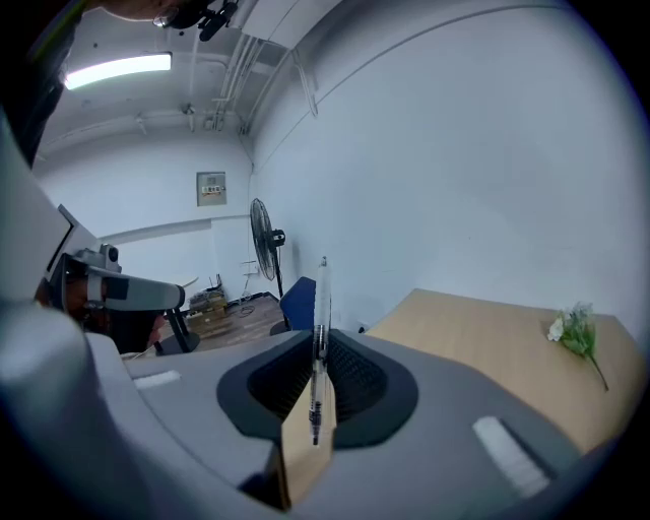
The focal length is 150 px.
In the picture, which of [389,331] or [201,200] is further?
[201,200]

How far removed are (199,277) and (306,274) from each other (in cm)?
186.8

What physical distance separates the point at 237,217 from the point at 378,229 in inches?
92.98

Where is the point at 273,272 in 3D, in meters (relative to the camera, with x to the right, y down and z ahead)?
(-0.475, 0.191, 1.462)

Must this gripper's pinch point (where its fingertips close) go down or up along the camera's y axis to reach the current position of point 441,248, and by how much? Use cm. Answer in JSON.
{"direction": "up", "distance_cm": 7.5}

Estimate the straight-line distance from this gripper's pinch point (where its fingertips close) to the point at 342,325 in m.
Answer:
1.245

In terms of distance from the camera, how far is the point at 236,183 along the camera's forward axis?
2.274 meters

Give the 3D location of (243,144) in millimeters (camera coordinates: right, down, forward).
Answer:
(-1419, -1962, 2240)

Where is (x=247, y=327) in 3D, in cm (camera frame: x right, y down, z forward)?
(-94.8, 94.5, 172.1)

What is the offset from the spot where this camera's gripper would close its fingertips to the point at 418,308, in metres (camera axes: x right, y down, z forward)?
(0.382, 0.159, 0.408)

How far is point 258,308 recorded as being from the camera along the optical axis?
2205 millimetres

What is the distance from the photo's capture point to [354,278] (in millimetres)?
1031

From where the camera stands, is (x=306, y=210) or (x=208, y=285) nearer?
(x=306, y=210)

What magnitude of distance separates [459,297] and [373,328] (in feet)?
1.391

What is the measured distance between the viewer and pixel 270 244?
134.2 cm

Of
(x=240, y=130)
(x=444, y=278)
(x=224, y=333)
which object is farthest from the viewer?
(x=240, y=130)

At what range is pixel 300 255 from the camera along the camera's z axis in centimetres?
153.7

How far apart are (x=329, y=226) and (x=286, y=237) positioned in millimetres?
716

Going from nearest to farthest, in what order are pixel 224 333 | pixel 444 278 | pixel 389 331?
pixel 389 331 → pixel 444 278 → pixel 224 333

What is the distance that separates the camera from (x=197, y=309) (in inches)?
72.31

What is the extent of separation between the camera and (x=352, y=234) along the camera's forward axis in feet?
3.212

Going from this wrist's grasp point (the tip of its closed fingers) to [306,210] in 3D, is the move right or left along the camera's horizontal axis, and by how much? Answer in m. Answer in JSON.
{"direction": "left", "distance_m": 0.134}

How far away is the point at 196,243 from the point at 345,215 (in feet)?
7.680

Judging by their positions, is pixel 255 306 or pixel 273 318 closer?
pixel 273 318

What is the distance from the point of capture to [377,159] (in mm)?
746

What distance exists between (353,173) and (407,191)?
0.370 metres

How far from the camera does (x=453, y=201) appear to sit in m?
0.511
